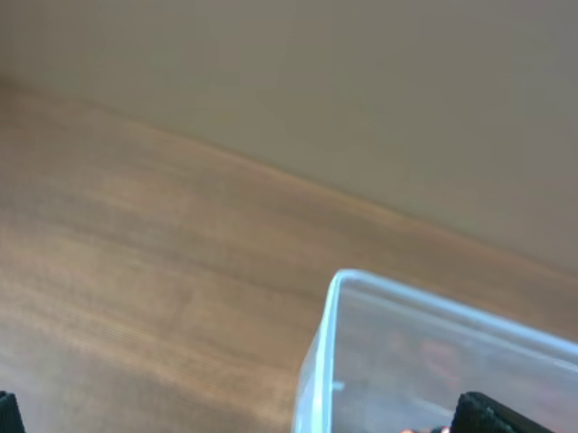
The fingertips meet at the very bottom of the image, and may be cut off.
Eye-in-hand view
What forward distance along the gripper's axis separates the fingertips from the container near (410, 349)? 20.8 cm.
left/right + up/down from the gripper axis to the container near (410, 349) Right by 12.9 cm, then down by 14.6 cm.
